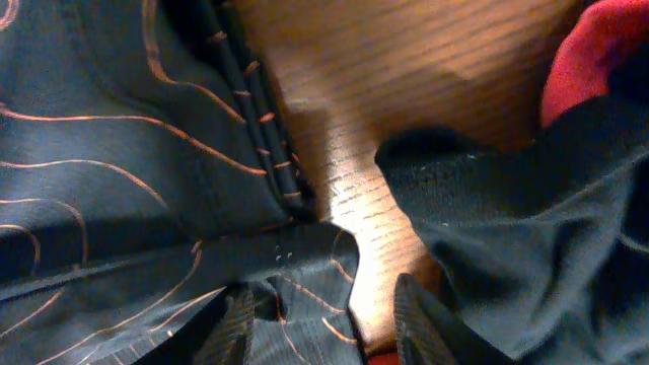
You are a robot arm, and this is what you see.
1. What depth would a depth sensor at the camera report for pixel x=366, y=146? No need to be exact.
approx. 107 millimetres
2. What is the depth value of the plain black garment at x=527, y=223? No need to be exact.
approx. 90 millimetres
3. Which lies at the greater depth: pixel x=162, y=302 or pixel x=382, y=228?
pixel x=382, y=228
4. Has pixel x=400, y=32 got more than 200 millimetres of space between it and the camera? Yes or no?
no
5. Distance from pixel x=184, y=104 to the plain black garment at x=527, y=223? No need to be exact.
approx. 98 millimetres
